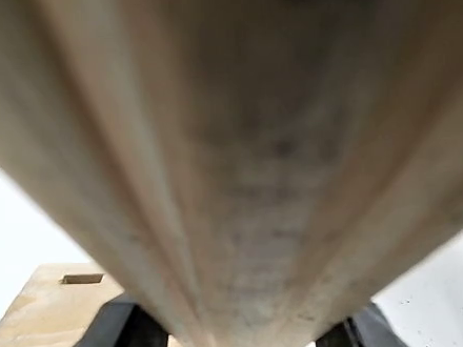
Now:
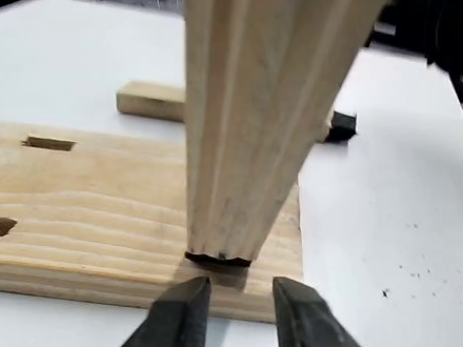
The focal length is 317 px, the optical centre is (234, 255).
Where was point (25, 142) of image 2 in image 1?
[63, 280]
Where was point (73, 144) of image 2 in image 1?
[101, 276]
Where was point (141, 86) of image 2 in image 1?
hidden
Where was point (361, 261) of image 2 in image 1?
hidden
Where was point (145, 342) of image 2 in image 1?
on the gripper
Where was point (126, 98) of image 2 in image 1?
hidden
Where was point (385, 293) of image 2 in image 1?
out of view
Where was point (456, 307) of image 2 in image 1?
out of view
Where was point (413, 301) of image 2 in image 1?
out of view
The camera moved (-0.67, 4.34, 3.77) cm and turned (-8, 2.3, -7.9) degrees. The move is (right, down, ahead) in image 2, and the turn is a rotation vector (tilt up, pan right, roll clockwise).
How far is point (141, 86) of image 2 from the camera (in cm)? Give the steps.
Same point in image 1: hidden, so can't triangulate
Depth by eye ≈ 31.5 cm
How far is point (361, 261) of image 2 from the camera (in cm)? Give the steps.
Same point in image 1: hidden, so can't triangulate
Depth by eye ≈ 22.9 cm
